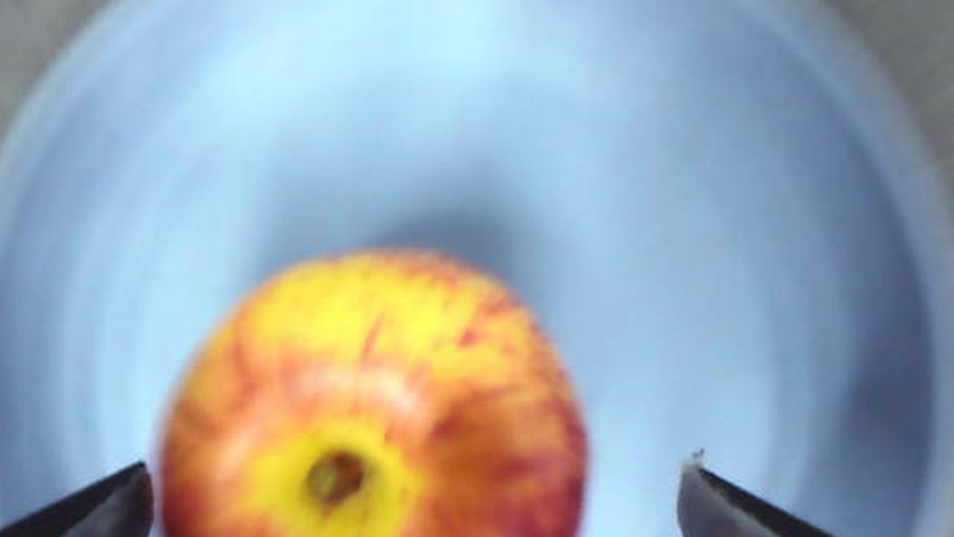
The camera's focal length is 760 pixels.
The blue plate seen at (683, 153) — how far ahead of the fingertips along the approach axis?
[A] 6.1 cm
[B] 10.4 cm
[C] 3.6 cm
A
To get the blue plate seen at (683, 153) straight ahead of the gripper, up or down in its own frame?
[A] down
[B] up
B
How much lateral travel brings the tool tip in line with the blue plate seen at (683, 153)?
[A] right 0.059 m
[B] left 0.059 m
A
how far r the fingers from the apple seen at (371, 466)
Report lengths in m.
0.026 m.
